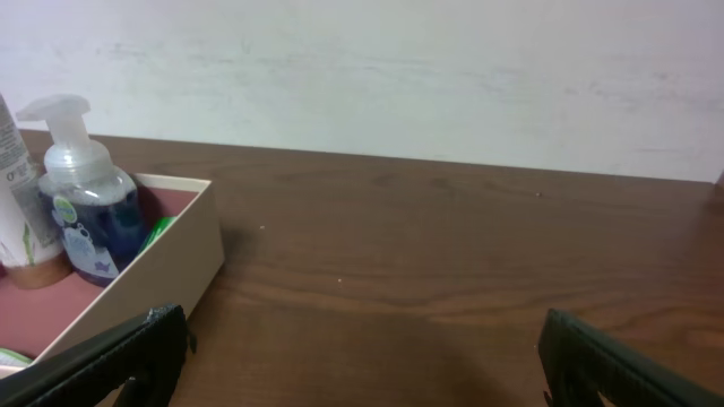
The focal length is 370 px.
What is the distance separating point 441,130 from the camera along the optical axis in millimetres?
584

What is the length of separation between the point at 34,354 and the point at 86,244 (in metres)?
0.084

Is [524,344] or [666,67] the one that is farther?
[666,67]

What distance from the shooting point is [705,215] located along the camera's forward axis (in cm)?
50.8

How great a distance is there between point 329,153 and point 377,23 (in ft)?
0.702

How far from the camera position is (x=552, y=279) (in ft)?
1.227

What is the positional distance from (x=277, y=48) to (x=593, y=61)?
17.80 inches

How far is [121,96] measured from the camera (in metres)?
0.597

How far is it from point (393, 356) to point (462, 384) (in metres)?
0.054

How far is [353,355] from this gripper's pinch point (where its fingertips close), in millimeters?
208

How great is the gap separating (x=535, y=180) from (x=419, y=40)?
28.0 cm

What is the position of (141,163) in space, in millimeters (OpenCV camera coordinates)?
(-325, -58, 548)

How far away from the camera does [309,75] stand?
21.84 inches

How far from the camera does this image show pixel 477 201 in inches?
19.95

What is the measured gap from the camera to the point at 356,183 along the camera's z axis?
53.0 centimetres

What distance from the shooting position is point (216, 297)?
328 mm

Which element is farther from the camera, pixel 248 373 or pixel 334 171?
pixel 334 171

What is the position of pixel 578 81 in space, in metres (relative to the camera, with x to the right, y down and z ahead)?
(0.320, -0.174, 0.529)

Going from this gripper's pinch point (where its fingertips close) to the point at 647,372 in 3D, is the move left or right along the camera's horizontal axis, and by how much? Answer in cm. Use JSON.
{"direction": "right", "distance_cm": 4.9}

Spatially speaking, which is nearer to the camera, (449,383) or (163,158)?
(449,383)

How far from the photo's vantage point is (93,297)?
0.316 m

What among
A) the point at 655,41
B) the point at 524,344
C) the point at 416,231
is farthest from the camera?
the point at 655,41

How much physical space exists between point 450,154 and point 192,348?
469 millimetres

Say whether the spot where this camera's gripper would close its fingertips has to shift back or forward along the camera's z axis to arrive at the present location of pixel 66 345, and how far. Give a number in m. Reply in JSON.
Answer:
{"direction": "forward", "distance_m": 0.087}

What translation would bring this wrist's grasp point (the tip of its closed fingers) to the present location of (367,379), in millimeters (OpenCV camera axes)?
(6, 95, 173)

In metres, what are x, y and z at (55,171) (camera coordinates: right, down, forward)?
(-0.227, -0.023, 0.272)

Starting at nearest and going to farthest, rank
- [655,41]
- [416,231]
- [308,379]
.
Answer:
[308,379] → [416,231] → [655,41]
